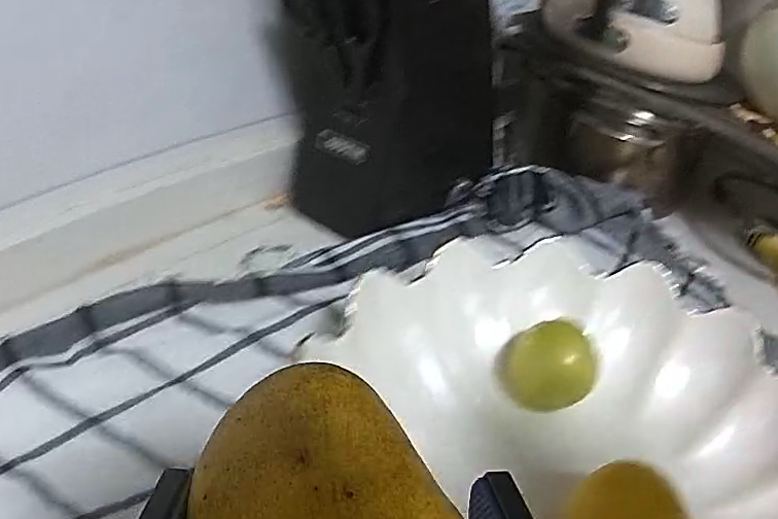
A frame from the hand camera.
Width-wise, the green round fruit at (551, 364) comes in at 5 centimeters.
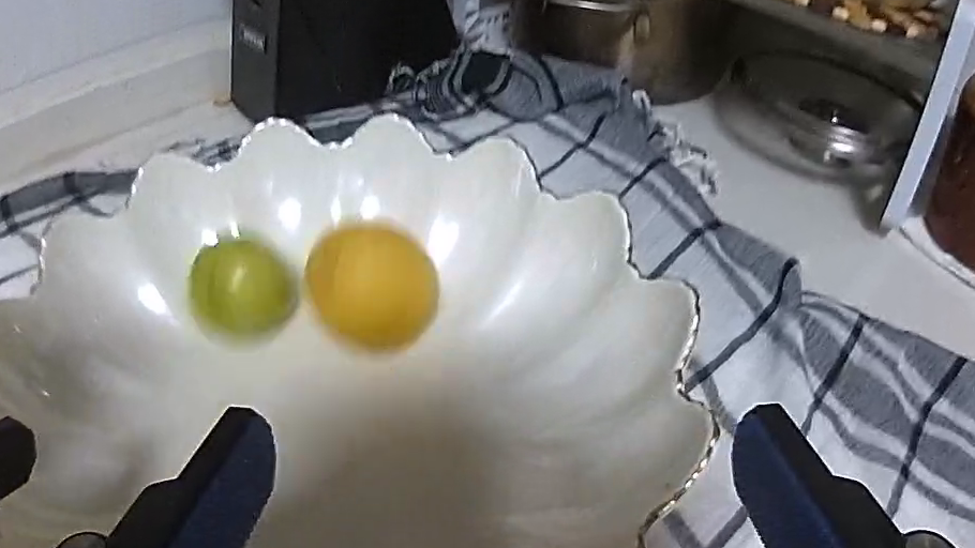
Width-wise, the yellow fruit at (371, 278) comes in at 6 centimeters.
